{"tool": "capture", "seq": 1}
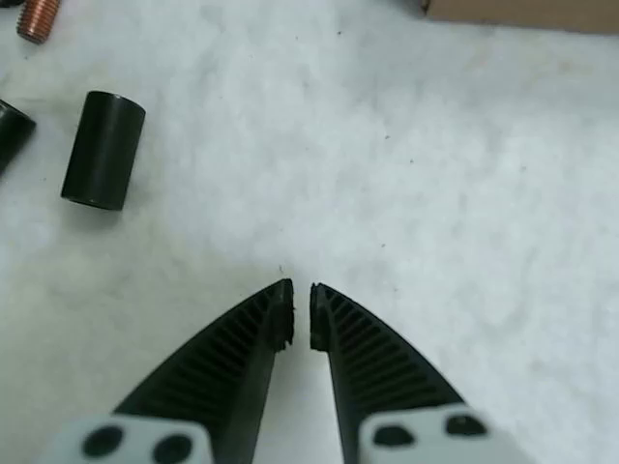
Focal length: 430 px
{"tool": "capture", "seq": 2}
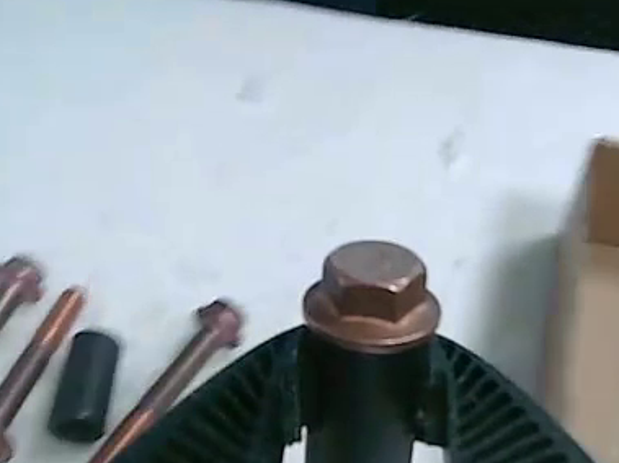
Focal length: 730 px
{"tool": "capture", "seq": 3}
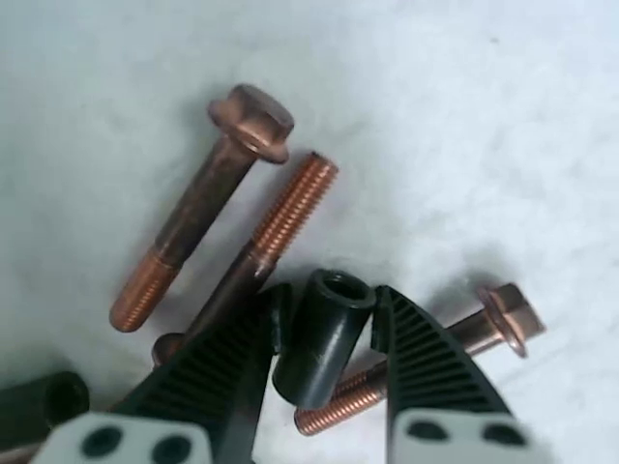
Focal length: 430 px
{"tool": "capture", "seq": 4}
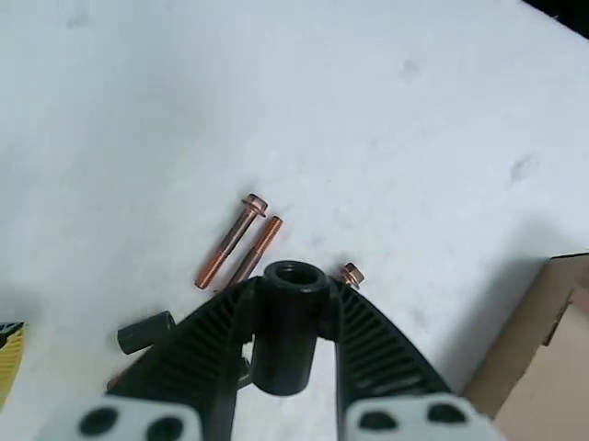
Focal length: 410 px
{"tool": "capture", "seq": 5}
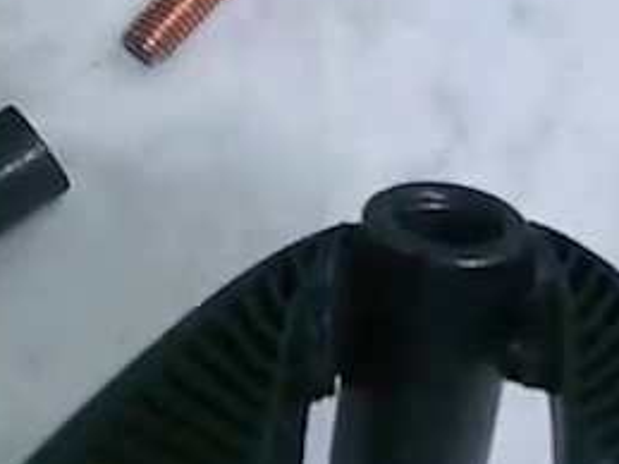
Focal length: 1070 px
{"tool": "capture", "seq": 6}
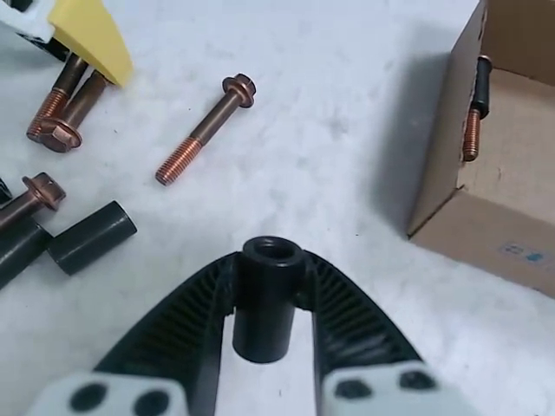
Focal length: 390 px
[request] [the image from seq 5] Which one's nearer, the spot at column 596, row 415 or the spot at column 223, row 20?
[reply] The spot at column 596, row 415.
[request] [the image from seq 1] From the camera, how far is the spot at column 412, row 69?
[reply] ~6.8 in.
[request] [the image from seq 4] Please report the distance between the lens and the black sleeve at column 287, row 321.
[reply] ~4.7 in.
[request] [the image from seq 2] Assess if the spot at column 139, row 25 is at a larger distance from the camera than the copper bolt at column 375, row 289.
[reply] Yes.
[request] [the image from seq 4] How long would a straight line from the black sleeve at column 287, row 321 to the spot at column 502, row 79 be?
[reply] ~11.1 in.
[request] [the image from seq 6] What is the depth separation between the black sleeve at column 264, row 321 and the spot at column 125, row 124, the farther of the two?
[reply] ~3.6 in.
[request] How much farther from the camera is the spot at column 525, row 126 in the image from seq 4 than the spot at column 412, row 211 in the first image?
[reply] 5.5 in.
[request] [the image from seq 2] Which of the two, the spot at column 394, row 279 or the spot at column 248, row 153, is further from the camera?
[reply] The spot at column 248, row 153.
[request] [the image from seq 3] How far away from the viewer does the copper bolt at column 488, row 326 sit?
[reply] ~4.9 in.
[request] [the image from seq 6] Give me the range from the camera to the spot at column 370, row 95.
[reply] ~9.7 in.
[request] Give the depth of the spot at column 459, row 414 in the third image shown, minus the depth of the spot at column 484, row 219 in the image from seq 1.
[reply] -3.5 in.
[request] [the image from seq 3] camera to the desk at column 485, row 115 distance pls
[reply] ~4.6 in.
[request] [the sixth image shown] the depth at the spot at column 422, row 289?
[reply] ~7.5 in.
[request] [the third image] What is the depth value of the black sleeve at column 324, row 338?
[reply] ~4.7 in.
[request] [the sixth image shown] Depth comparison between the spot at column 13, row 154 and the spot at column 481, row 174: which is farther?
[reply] The spot at column 481, row 174.
